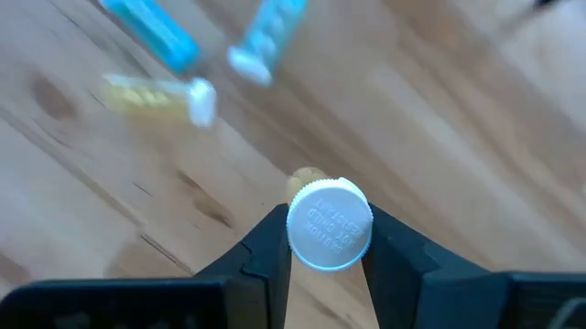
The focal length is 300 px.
What would you say the width of the white cap @ (330, 214) is?
Answer:
Around 0.025 m.
Judging from the image, how far is the white cap @ (330, 214) from the light blue bottle @ (253, 58)?
Answer:
Around 0.138 m.
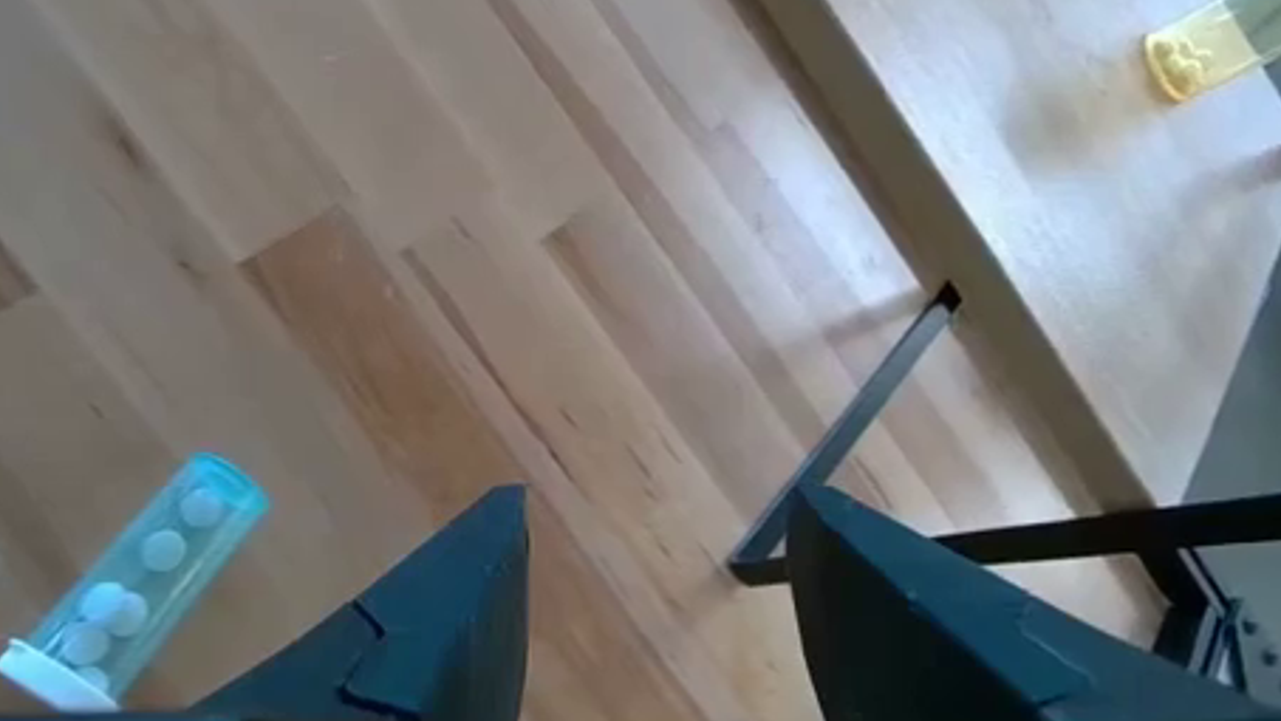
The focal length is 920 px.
What would you say the width of the light blue bottle @ (74, 663) is?
Answer:
Around 0.023 m.
